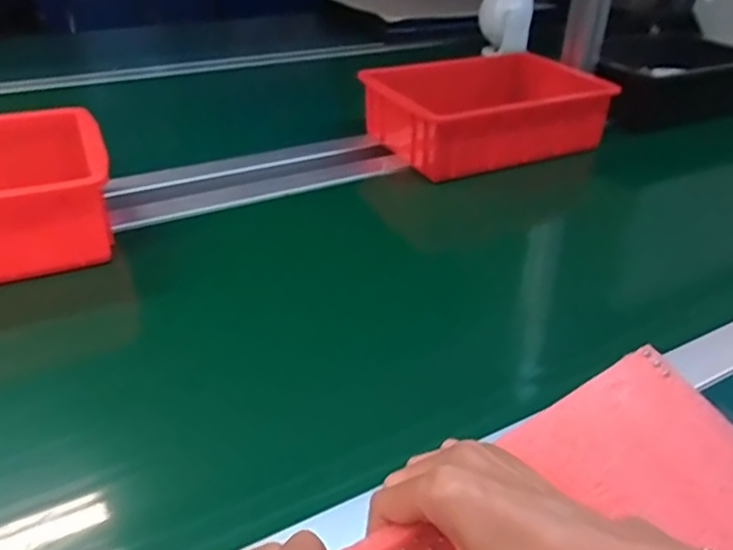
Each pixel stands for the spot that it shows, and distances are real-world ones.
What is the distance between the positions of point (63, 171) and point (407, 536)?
62.4cm

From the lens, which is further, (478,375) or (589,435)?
(478,375)

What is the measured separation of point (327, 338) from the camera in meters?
1.331

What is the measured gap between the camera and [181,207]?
2.370ft

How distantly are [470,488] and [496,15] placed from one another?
1.213 metres

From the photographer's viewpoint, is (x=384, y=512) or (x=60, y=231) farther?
(x=60, y=231)

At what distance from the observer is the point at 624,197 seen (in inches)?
42.98

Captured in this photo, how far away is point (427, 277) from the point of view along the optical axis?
118.3 centimetres

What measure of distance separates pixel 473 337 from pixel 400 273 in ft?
0.749

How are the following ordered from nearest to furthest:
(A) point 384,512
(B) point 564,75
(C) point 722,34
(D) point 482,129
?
(A) point 384,512
(D) point 482,129
(B) point 564,75
(C) point 722,34

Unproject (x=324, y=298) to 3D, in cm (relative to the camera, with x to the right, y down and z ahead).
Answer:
(-8.5, 4.9, 129.2)

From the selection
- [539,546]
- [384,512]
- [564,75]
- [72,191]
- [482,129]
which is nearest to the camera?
[539,546]

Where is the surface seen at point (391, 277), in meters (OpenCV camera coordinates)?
(0.049, 0.004, 1.205)

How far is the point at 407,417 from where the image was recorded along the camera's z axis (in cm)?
136.7

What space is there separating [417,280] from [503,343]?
0.268 m

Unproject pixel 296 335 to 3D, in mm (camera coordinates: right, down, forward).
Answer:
(-147, 127, 1332)

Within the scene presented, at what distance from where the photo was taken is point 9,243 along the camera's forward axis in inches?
21.68

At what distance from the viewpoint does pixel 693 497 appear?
1.133ft

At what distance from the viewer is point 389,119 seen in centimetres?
83.5

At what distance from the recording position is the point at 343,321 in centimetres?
130.7

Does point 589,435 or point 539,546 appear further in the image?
point 589,435

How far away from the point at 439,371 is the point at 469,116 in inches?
28.63

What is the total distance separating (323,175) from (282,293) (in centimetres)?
54.2
